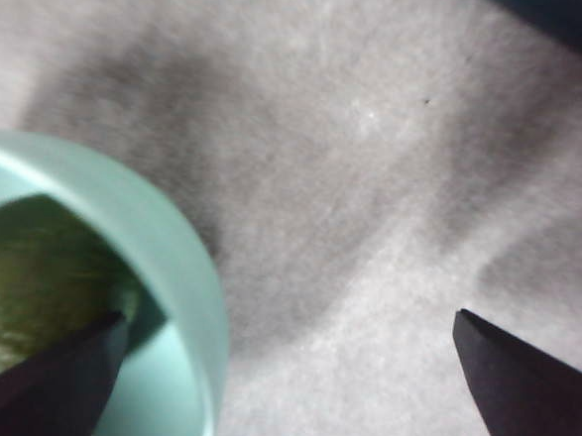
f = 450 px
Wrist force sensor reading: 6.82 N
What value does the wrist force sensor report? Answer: 6.82 N
How far above or below the gripper's pointing line is the avocado at 24,298 in the wrist camera image in millimetres? Answer: up: 14 millimetres
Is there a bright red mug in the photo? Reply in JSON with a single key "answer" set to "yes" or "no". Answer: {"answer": "no"}
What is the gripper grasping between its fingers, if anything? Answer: Nothing; the fingers are apart
how much to nudge the hand left or right for the avocado at 24,298
Answer in millimetres. Answer: left: 66 millimetres
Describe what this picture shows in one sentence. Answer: A blurry close-up shows a mint-green dish with a dark greenish-brown item in it, on a mottled grey surface, with two dark gripper fingers at the bottom corners.
